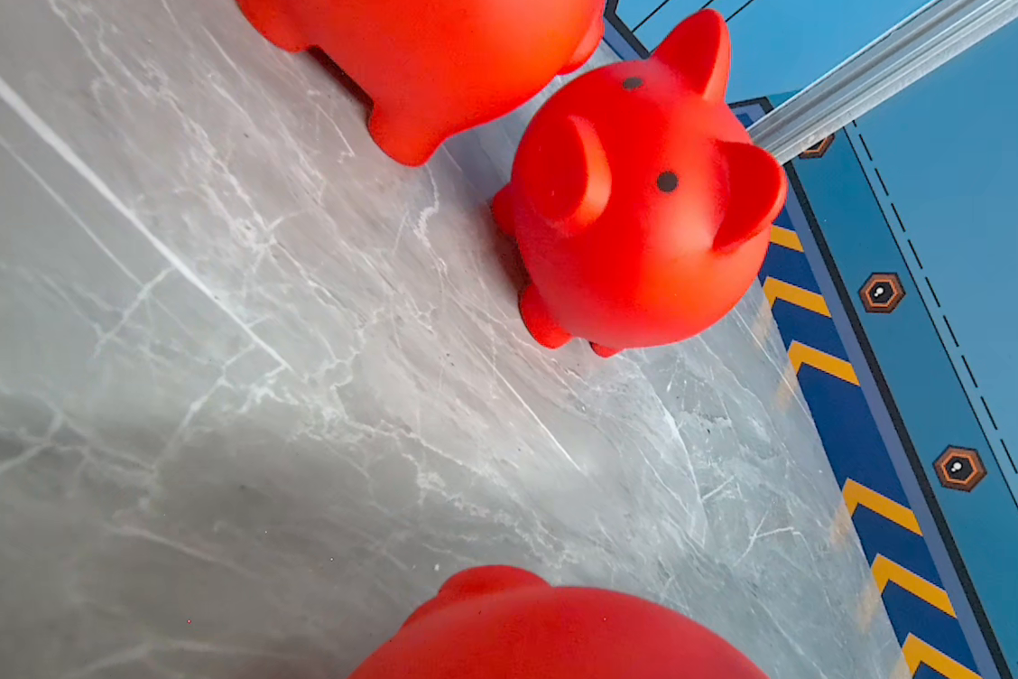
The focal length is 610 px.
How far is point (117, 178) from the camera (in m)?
0.129
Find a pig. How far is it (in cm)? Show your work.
Position in the image: (640, 199)
Endpoints: (517, 244), (759, 148)
Size in pixels = √((759 - 517)² + (244 - 148)²) = 260 px
Real size ≈ 9.0 cm
Depth = focal length × real size / size in pixels = 610 × 9.0 / 260 = 21.1 cm
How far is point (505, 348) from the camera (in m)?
0.224
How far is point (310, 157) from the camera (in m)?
0.175
